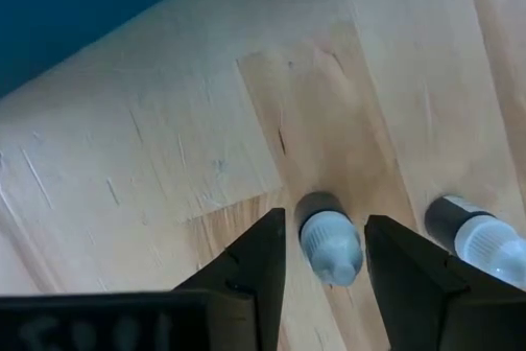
- Which side of centre, right or left, is the only one the white cap located at x=489, y=246 is present in?
- right
- If the white cap located at x=489, y=246 gets towed away from the middle of the image, which side goes first, right or left?
- right
- If the picture stays fixed, which way must the frame move to put the small white-capped bottle located at x=464, y=227 in the centre, right or left?
- right
- Sharing only one half of the picture, right or left, which half would mostly show the small white-capped bottle located at x=464, y=227?
- right
